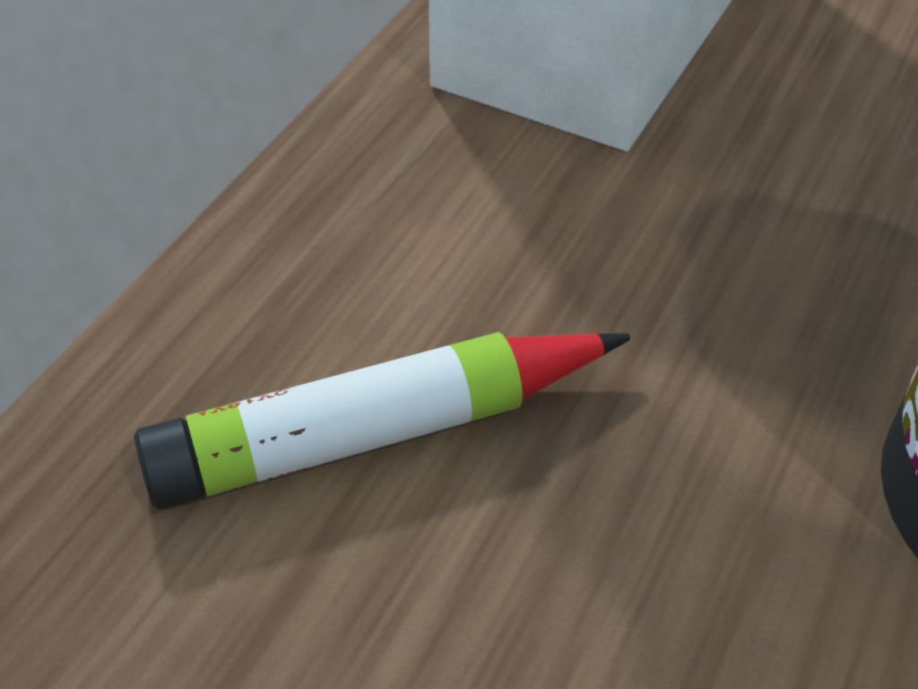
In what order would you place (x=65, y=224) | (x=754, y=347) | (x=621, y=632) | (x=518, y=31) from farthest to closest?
(x=65, y=224), (x=518, y=31), (x=754, y=347), (x=621, y=632)

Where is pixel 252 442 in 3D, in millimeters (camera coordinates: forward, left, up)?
(218, 38, -18)

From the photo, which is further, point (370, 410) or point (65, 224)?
point (65, 224)

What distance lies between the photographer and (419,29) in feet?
1.080

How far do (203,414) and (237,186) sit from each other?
8.2 cm

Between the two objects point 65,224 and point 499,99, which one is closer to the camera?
point 499,99

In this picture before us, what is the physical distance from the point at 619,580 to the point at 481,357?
0.049m

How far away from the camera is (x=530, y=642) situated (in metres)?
0.207

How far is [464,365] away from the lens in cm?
22.9

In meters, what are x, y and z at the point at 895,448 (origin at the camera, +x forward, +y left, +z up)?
(0.224, -0.082, -0.019)

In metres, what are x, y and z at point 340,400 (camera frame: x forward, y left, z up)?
(0.223, 0.022, -0.010)

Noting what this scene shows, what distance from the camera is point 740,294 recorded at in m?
0.263

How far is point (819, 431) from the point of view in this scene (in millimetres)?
238

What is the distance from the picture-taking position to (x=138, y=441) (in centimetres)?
21.6

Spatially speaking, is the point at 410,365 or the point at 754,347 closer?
the point at 410,365

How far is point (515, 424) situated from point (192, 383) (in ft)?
0.219

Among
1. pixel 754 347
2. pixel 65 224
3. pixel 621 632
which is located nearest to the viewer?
pixel 621 632

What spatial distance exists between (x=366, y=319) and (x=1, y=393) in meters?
0.614

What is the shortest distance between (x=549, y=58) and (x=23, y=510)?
0.156m

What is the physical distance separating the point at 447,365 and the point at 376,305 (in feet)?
0.123

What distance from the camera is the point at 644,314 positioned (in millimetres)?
259

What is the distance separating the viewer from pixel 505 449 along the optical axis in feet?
0.770

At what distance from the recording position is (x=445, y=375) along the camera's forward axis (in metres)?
0.227
